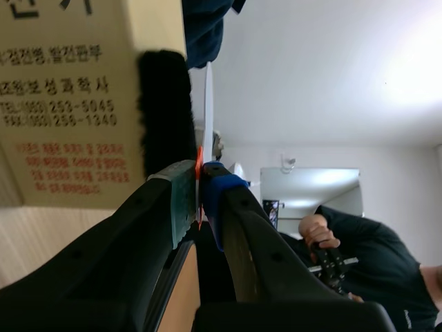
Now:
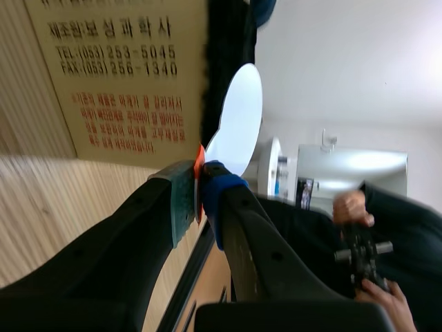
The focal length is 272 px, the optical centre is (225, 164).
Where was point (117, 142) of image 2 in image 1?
[64, 187]
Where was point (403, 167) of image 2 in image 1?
[357, 182]
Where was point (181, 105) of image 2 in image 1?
[123, 151]
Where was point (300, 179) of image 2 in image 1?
[265, 202]
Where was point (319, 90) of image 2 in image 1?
[273, 116]
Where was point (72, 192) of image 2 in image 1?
[20, 239]
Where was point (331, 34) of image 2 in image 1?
[278, 65]
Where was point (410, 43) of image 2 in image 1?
[346, 72]
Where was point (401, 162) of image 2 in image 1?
[354, 178]
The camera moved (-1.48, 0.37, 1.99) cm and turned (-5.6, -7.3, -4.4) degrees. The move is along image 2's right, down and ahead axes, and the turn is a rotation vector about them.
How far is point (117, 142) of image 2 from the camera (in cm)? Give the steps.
Same point in image 1: (64, 187)
Lens distortion: small
Corrected for the turn = (64, 187) rotated by (5.6, 7.3, 4.4) degrees = (108, 149)
Parallax in x = 108 - 117 = -9 px, too small to triangulate
Estimated depth ~ 16.6 cm
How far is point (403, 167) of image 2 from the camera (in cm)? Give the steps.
Same point in image 1: (357, 182)
Lens distortion: small
Corrected for the turn = (357, 182) rotated by (5.6, 7.3, 4.4) degrees = (401, 168)
Parallax in x = 401 - 403 = -2 px, too small to triangulate
Estimated depth ~ 221.3 cm
